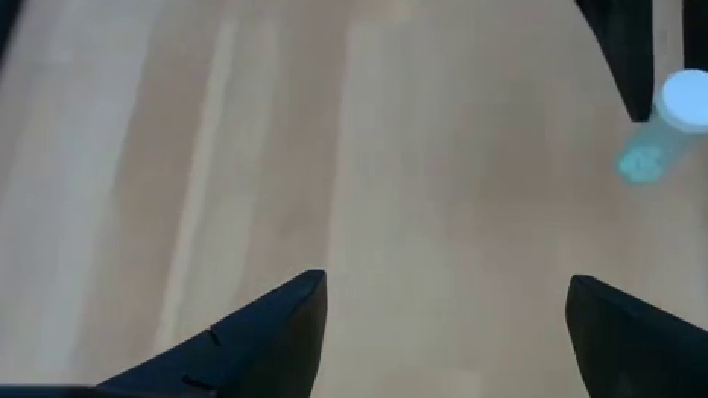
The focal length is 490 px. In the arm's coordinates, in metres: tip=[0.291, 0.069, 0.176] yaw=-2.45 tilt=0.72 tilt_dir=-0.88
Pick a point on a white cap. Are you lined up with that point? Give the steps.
White cap: at (695, 102)
Going straight down, the gripper lands at: (422, 361)
Offset right in the picture: about 0.107 m
Offset up in the picture: about 0.090 m
Picture right, in the arm's axes = (cos(yaw), sin(yaw)) = (cos(-2.45), sin(-2.45)) = (-0.770, -0.638)
Picture up, in the arm's axes = (-sin(yaw), cos(yaw)) = (0.638, -0.770)
Move = offset right * picture right + offset up * picture up = 0.107 * (-0.770, -0.638) + 0.090 * (0.638, -0.770) = (-0.025, -0.138) m
Target = tip + move = (0.291, 0.069) + (-0.025, -0.138) = (0.266, -0.069) m
Distance to move = sqrt((-0.025)^2 + (-0.138)^2) = 0.140 m
Lined up (within 0.02 m)? 0.140 >= 0.02, so no
